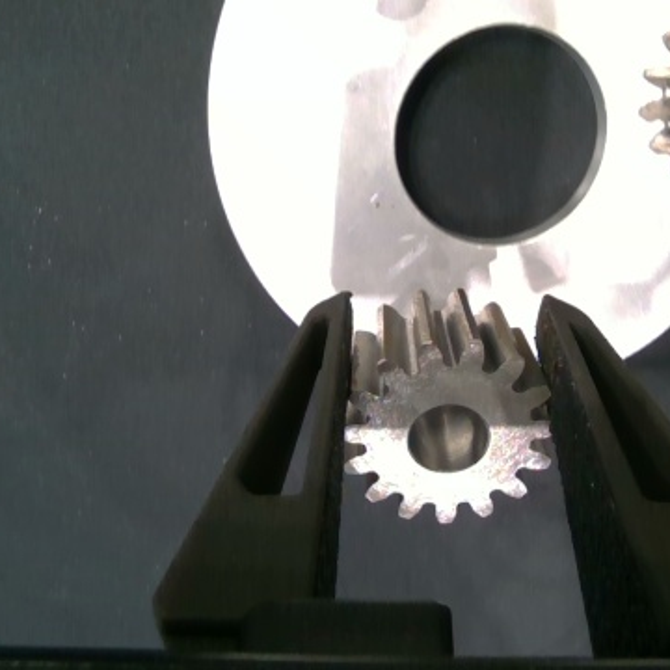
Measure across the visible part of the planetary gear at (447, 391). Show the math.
Physical size ≈ 4.6 cm
Endpoints: (447, 302), (447, 522)
Size in pixels = 522 − 302 = 220 px
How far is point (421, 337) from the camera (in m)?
0.114
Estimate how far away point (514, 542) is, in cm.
20.3
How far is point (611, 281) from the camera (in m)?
0.160
